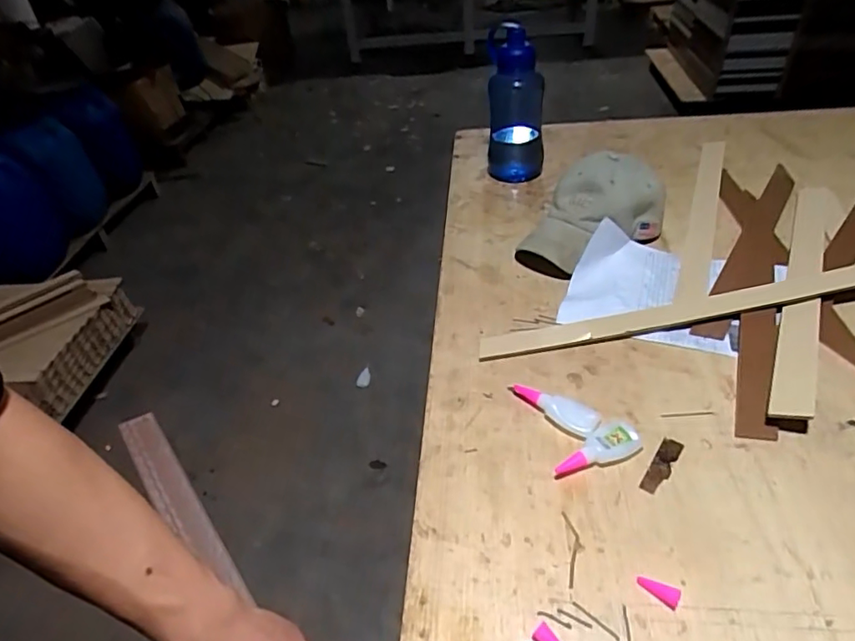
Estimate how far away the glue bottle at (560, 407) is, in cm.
62.9
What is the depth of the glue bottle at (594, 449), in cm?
57.8
